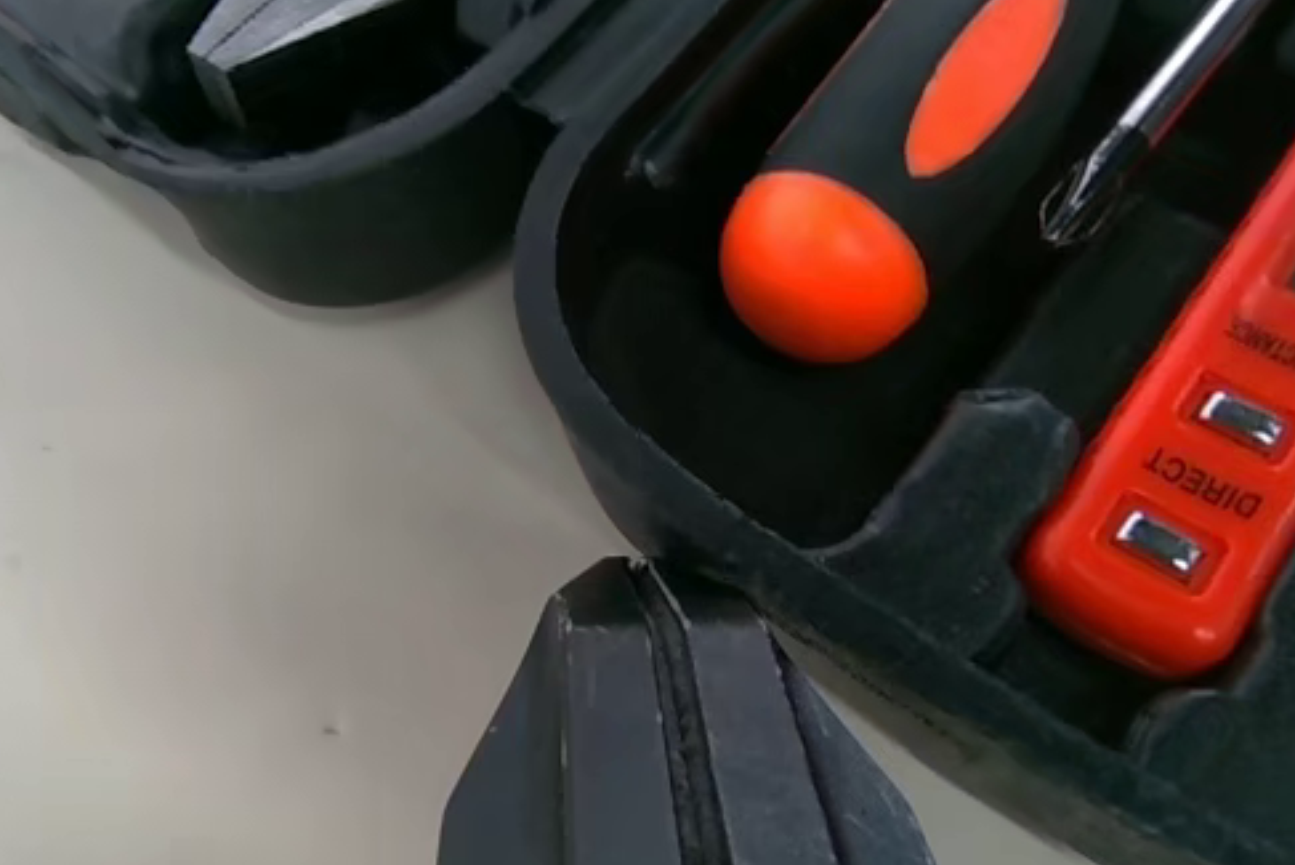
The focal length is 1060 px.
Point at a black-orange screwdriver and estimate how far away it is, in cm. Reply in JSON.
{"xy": [940, 113], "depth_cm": 10.2}
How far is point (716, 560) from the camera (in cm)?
8.6
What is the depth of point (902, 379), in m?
0.11
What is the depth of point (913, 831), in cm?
6.9
